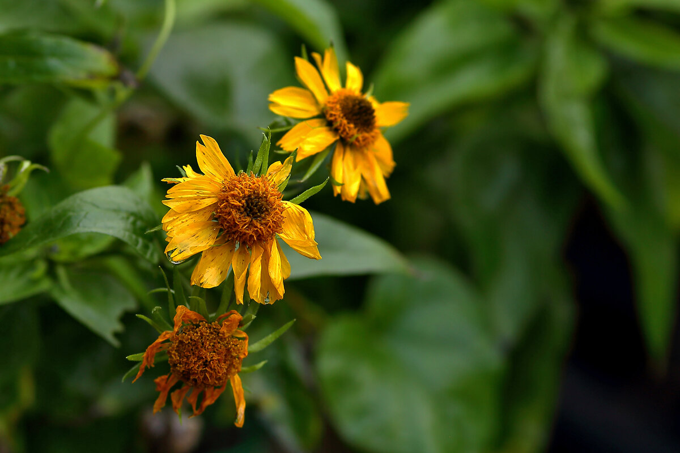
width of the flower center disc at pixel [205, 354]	1.8 centimeters
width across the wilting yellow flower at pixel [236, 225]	3.9 centimeters
